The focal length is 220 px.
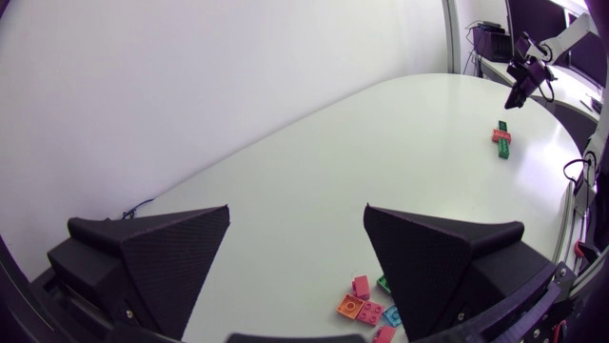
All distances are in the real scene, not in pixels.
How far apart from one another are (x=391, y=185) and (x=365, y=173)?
0.071m

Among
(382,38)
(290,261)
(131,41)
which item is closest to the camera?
(290,261)

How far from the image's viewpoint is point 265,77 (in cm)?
67.3

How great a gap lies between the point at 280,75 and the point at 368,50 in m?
0.421

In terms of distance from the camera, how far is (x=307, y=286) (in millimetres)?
313

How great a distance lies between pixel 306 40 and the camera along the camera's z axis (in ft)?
2.214

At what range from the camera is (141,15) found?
1.303 ft

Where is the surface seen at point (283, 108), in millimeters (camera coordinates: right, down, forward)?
(-39, -165, 753)

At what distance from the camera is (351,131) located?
643mm

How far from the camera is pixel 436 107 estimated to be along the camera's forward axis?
61.5cm

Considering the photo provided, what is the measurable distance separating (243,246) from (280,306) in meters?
0.160

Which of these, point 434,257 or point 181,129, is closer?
point 434,257

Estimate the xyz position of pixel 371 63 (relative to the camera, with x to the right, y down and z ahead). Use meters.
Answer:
(0.337, -0.399, 0.843)

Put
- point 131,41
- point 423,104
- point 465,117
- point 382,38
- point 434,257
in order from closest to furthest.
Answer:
point 434,257 → point 131,41 → point 465,117 → point 423,104 → point 382,38

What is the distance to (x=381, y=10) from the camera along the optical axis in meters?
0.741

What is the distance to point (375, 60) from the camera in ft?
2.775

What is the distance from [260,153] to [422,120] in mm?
527

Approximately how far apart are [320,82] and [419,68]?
683 mm

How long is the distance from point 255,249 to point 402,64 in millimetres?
1042

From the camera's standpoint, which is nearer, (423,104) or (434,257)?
(434,257)

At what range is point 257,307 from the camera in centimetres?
29.9

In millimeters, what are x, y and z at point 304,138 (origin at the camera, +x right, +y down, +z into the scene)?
(31, -52, 683)

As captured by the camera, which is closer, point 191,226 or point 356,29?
point 191,226
